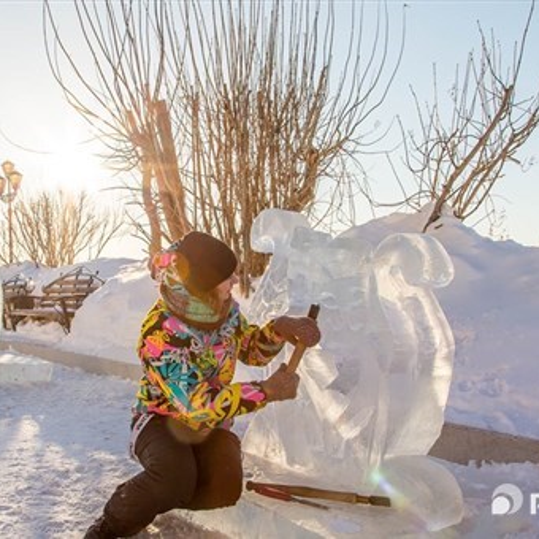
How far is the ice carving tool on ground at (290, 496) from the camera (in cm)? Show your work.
Opposite edges: (245, 483), (327, 507)
Real span ≈ 34.6 cm
Apparent span = √((327 − 245)² + (507 − 483)²) = 85 px
Focal length ≈ 710 px
Depth = focal length × real span ÷ apparent span = 710 × 34.6 ÷ 85 = 289.0 cm
